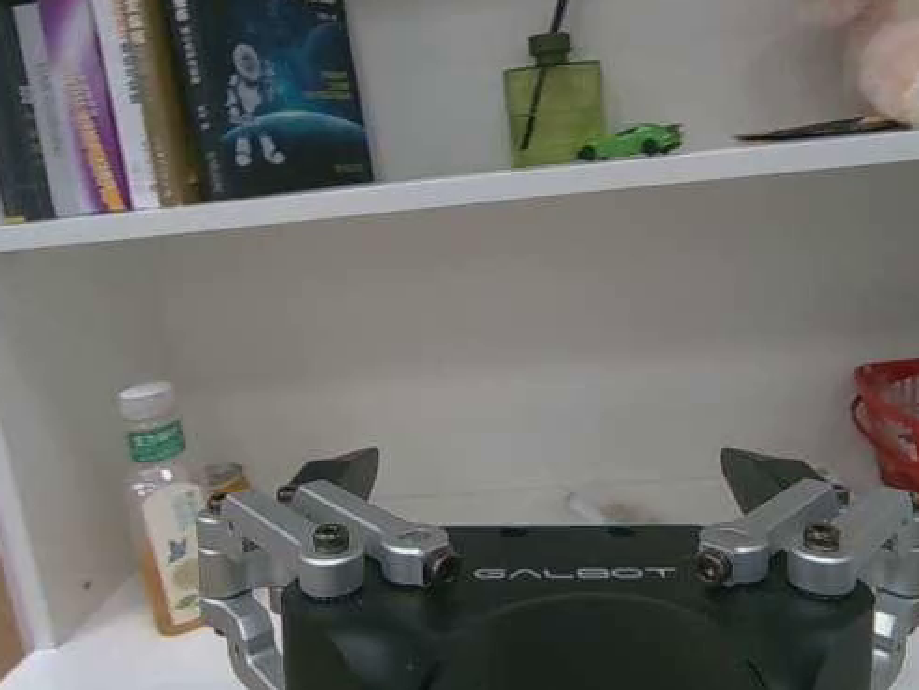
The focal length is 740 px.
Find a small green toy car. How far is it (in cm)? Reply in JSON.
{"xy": [645, 138], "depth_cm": 53.5}
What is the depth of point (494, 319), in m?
0.744
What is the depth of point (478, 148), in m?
0.711
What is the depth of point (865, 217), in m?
0.697
